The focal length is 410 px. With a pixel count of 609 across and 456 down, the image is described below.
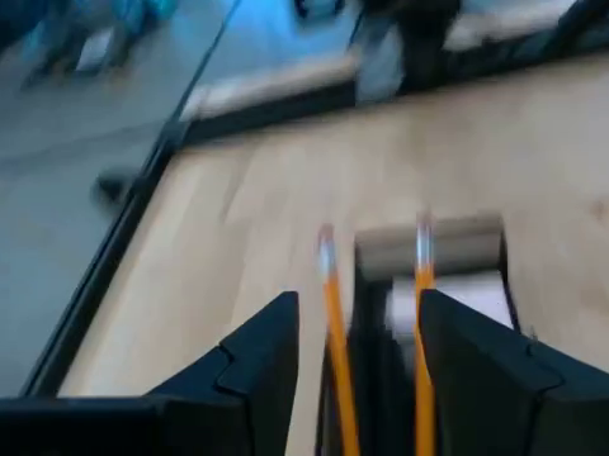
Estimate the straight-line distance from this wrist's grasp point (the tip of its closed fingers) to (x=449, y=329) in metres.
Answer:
0.031

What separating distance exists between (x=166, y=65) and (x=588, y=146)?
3.497 meters

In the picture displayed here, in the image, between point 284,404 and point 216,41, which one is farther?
point 216,41

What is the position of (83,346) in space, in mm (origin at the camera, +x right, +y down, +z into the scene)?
(-209, 113, 392)

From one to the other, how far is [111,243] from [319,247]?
0.247m

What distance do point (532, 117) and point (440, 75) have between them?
120 millimetres

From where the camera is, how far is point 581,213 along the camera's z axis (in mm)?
309

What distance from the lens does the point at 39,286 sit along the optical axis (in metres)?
1.876

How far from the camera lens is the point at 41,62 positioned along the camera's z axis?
4.361 m

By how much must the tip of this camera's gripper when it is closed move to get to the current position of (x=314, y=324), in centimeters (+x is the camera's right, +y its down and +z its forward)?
(-0.6, 5.6, 21.5)

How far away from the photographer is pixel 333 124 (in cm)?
50.4

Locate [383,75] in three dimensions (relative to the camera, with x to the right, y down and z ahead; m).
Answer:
(0.097, -0.187, 0.500)

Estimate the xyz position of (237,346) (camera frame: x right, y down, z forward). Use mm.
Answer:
(-12, 21, 74)

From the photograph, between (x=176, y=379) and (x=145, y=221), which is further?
(x=145, y=221)

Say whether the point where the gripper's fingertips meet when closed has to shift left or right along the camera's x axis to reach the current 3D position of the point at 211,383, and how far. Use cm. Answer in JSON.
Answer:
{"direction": "left", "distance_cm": 2.8}

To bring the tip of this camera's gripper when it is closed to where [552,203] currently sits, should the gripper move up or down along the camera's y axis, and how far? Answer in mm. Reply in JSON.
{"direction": "up", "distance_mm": 40}

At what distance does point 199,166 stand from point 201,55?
3054 millimetres

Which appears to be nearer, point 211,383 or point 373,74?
point 211,383

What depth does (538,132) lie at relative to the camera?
1.251ft

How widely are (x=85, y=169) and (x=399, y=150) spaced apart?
2580mm

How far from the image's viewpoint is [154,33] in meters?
4.027

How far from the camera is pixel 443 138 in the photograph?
1.377 ft

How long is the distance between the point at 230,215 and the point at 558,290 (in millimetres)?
316

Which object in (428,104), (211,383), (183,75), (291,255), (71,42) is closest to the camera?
(211,383)

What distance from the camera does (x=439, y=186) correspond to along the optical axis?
14.89 inches

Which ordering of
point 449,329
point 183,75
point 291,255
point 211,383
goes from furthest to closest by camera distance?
point 183,75
point 291,255
point 449,329
point 211,383

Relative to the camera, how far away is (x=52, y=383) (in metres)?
0.366
